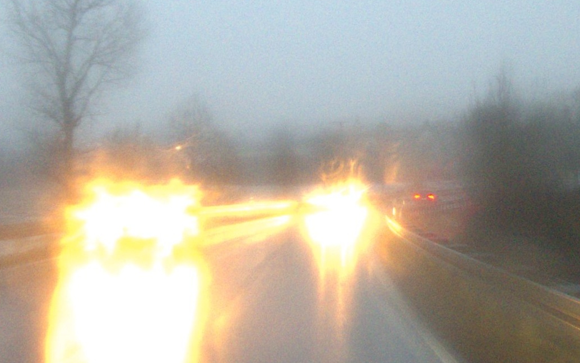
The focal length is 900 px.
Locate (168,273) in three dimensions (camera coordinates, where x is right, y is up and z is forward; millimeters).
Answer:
(-2621, -1885, 19447)

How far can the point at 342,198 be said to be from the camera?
64.2 m

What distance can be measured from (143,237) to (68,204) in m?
48.0

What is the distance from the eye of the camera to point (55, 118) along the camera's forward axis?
2541 inches

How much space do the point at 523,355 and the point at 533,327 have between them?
85 centimetres

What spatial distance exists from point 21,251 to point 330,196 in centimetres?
4563

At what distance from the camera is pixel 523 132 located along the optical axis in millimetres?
37994

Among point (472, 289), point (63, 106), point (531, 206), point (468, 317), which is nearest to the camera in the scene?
point (468, 317)

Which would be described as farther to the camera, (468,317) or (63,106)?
(63,106)

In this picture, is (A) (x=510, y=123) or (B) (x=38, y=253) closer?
(B) (x=38, y=253)

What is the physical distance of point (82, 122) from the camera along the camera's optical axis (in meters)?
65.4

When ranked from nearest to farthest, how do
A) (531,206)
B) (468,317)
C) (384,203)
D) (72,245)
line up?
(468,317), (72,245), (384,203), (531,206)

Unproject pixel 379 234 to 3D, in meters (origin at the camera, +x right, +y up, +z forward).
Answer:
(2.47, -1.41, 25.12)

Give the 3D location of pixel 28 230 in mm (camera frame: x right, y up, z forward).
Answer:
(-5508, -988, 19001)

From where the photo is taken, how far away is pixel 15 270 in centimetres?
1624

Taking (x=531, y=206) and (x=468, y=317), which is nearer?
(x=468, y=317)

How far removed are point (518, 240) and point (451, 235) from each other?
14.2 meters

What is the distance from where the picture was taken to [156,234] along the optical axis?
19.3 meters

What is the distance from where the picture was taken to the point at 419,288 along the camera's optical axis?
1457cm

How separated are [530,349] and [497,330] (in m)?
1.48

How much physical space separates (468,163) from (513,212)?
28.3 ft

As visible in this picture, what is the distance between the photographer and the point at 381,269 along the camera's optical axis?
18.1m

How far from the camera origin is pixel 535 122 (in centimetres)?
3833
